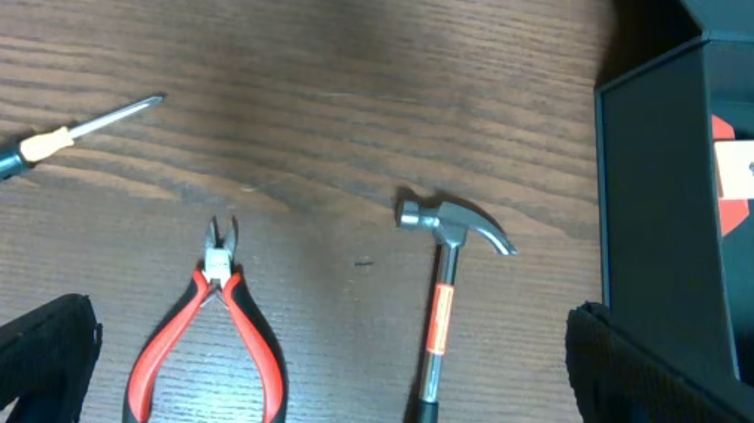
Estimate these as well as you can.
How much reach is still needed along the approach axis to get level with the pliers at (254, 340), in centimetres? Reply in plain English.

The along-axis distance from the fingertips to the pliers at (254, 340) works out to 10.5 cm.

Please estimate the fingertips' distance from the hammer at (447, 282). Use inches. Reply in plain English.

The distance from the fingertips to the hammer at (447, 282) is 7.0 in.

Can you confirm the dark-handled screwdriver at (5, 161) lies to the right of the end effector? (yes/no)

no

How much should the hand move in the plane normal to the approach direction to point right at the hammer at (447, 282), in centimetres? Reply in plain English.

The sideways and vertical offset from the gripper's axis to the hammer at (447, 282) is 6.1 cm to the right and 10.3 cm down.

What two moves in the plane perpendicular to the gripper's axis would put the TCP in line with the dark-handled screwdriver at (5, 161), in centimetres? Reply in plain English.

The sideways and vertical offset from the gripper's axis to the dark-handled screwdriver at (5, 161) is 16.7 cm to the left and 3.8 cm down.

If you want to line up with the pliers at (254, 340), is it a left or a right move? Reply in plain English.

To reach the pliers at (254, 340), the hand has to go left.

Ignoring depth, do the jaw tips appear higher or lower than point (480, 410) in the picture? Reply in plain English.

The jaw tips are higher in the picture.

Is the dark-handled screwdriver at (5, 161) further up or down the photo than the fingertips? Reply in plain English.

The dark-handled screwdriver at (5, 161) is further up in the photo.

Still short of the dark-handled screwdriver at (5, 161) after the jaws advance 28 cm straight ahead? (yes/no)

no

